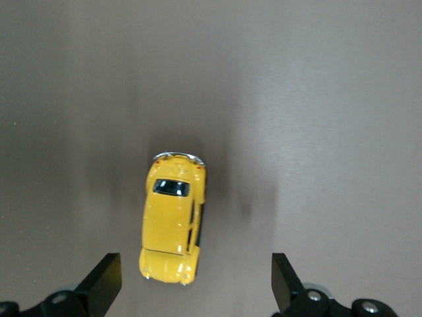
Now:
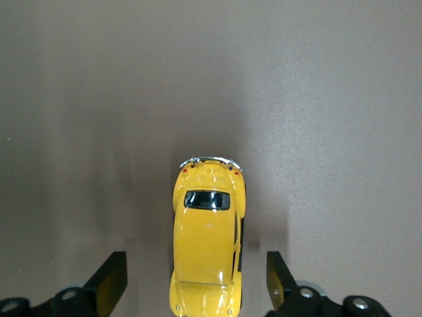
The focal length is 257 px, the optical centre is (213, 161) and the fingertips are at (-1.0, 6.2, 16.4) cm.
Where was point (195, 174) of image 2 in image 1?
[165, 165]
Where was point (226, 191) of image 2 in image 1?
[188, 182]
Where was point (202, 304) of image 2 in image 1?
[163, 269]
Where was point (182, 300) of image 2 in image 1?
[149, 265]
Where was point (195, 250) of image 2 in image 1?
[160, 226]
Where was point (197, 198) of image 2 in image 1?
[164, 185]
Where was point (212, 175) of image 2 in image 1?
[179, 167]
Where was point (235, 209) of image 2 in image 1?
[193, 197]
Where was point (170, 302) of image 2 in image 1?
[139, 265]
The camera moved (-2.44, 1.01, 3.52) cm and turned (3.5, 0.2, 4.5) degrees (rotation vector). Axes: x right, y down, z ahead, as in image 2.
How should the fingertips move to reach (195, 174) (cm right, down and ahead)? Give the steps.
In image 1: (165, 165)
Lens distortion: small
With the camera's turn undone = (165, 165) rotated by (-3.5, -0.2, -4.5) degrees = (165, 185)
Shift in x = 165 - 195 = -30 px
Pixels from centre = 165 - 213 = -48 px
Depth = (focal length × move right - pixels from centre × move ahead) / shift = (257 × (-2.44) - (-48) × 3.52) / (-30) = (-627.08 - (-168.96)) / (-30) = -458.12 / (-30) = 15.3 cm
Right of the camera = (x - centre x) × depth / focal length = (195 - 213) × 15.3 / 257 = -1.1 cm
Down from the camera = (y - centre y) × depth / focal length = (174 - 161) × 15.3 / 257 = 0.8 cm
Offset = (right, down, depth) - fingertips = (-1.1, 0.8, 15.3) - (-1.0, 6.2, 16.4) = (-0.1, -5.4, -1.1) cm
Between the fingers? no
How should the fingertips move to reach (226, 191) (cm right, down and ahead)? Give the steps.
In image 1: (188, 182)
Lens distortion: small
With the camera's turn undone = (188, 182) rotated by (-3.5, -0.2, -4.5) degrees = (189, 200)
Shift in x = 189 - 226 = -37 px
Pixels from centre = 189 - 213 = -24 px
Depth = (focal length × move right - pixels from centre × move ahead) / shift = (257 × (-2.44) - (-24) × 3.52) / (-37) = (-627.08 - (-84.48)) / (-37) = -542.6 / (-37) = 14.7 cm
Right of the camera = (x - centre x) × depth / focal length = (226 - 213) × 14.7 / 257 = 0.7 cm
Down from the camera = (y - centre y) × depth / focal length = (191 - 161) × 14.7 / 257 = 1.7 cm
Offset = (right, down, depth) - fingertips = (0.7, 1.7, 14.7) - (-1.0, 6.2, 16.4) = (1.7, -4.5, -1.7) cm
Between the fingers? no
